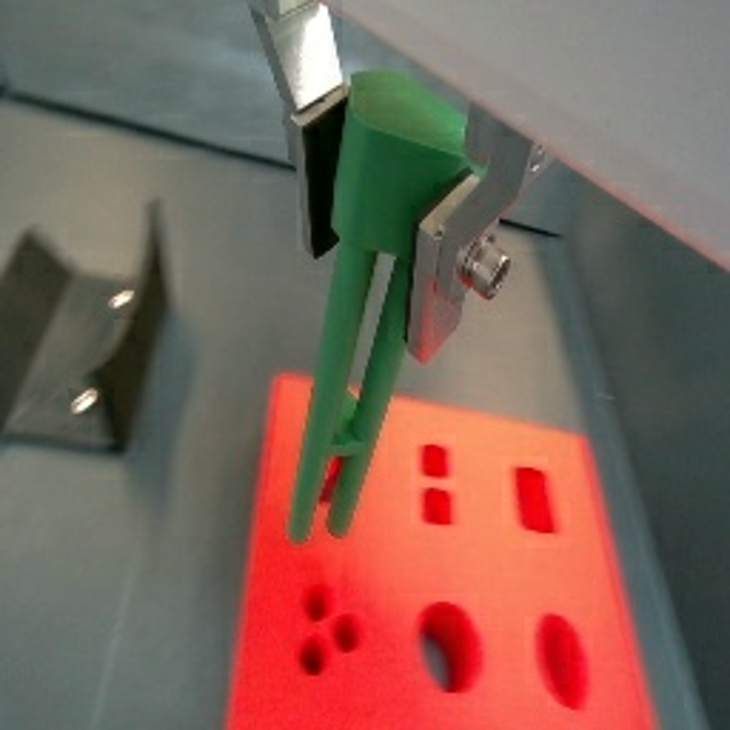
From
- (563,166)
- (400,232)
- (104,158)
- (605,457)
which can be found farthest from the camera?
(563,166)

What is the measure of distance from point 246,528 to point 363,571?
3.65 inches

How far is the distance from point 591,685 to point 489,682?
62mm

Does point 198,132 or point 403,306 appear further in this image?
point 198,132

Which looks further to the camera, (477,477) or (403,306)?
(477,477)

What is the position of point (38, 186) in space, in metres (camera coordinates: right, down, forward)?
(-0.297, -0.125, 0.412)

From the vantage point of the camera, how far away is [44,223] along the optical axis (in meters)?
0.39

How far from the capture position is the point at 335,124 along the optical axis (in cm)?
13.1

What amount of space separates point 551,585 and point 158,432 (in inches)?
10.92

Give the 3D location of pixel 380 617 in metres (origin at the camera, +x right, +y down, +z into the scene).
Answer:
(0.013, 0.104, 0.245)

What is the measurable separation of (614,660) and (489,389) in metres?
0.19

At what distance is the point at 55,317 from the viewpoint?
0.34 metres

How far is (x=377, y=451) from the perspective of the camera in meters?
0.29

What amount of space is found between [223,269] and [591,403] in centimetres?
35.7

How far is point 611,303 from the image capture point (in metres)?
0.44

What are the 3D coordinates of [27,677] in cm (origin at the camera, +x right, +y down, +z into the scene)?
(-18.1, 12.8, 24.2)

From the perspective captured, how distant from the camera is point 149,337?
1.106ft

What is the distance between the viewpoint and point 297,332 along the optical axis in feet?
1.28

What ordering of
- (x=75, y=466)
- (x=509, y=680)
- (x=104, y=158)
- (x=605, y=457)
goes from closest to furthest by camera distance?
(x=509, y=680) → (x=75, y=466) → (x=605, y=457) → (x=104, y=158)

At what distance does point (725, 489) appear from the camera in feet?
1.04

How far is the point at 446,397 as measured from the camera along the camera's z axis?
389 millimetres

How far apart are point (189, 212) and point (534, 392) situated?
35.4cm

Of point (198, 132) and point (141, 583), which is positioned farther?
point (198, 132)
